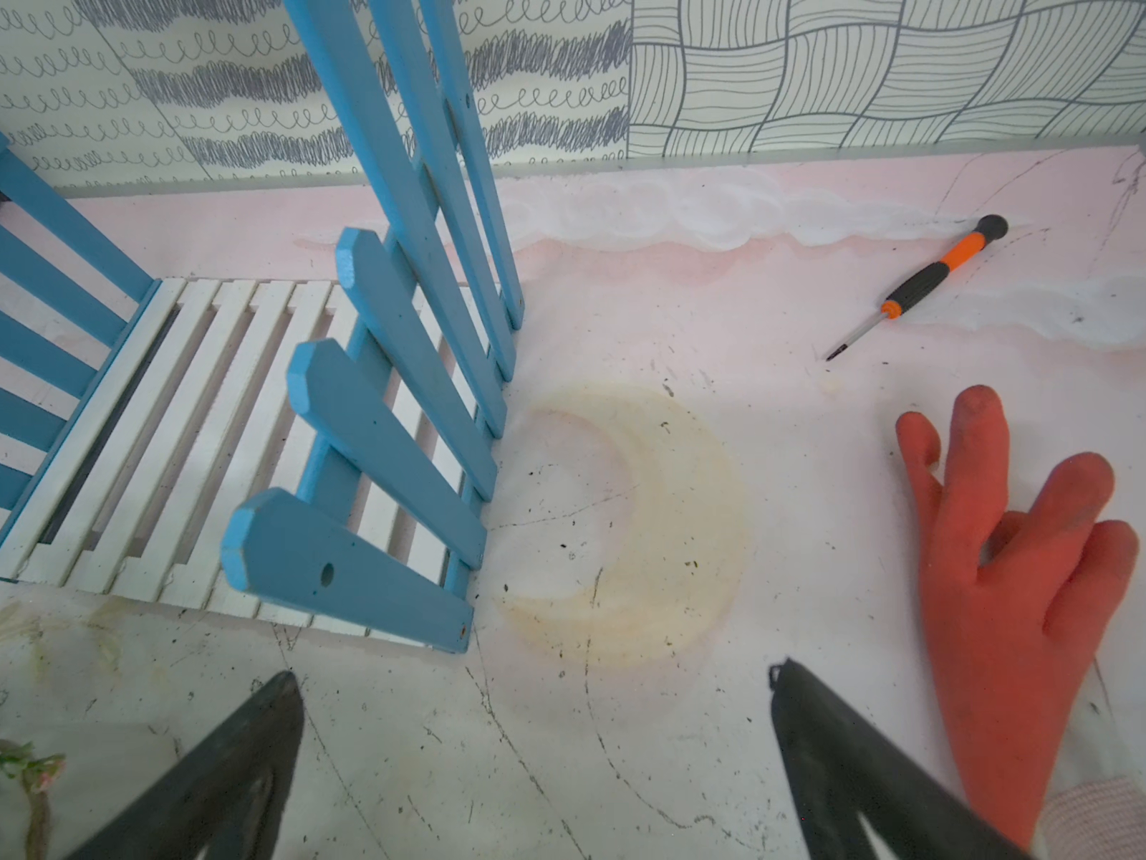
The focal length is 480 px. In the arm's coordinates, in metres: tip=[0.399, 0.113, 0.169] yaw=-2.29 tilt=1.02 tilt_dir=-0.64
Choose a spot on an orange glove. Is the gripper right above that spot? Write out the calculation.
Orange glove: pixel (1017, 613)
Going straight down, the gripper lands at: (571, 722)
Error right in the picture ~ 0.180 m
Error up in the picture ~ 0.034 m
Picture right, in the arm's axes = (cos(yaw), sin(yaw)) = (cos(-2.29), sin(-2.29)) = (-0.659, -0.752)
Picture up, in the arm's axes = (-sin(yaw), cos(yaw)) = (0.752, -0.659)
Move = error right * picture right + error up * picture up = 0.180 * (-0.659, -0.752) + 0.034 * (0.752, -0.659) = (-0.093, -0.158) m
Target = tip + move = (0.399, 0.113) + (-0.093, -0.158) = (0.306, -0.045) m
Length of the move = sqrt((-0.093)**2 + (-0.158)**2) = 0.183 m
Lined up (within 0.02 m)? 0.183 >= 0.02, so no
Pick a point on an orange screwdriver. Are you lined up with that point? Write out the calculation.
Orange screwdriver: pixel (993, 225)
Going straight down, the gripper lands at: (571, 722)
Error right in the picture ~ 0.266 m
Error up in the picture ~ 0.243 m
Picture right, in the arm's axes = (cos(yaw), sin(yaw)) = (cos(-2.29), sin(-2.29)) = (-0.659, -0.752)
Picture up, in the arm's axes = (-sin(yaw), cos(yaw)) = (0.752, -0.659)
Move = error right * picture right + error up * picture up = 0.266 * (-0.659, -0.752) + 0.243 * (0.752, -0.659) = (0.007, -0.360) m
Target = tip + move = (0.399, 0.113) + (0.007, -0.360) = (0.406, -0.247) m
Length of the move = sqrt(0.007**2 + (-0.360)**2) = 0.360 m
Lined up (within 0.02 m)? 0.360 >= 0.02, so no
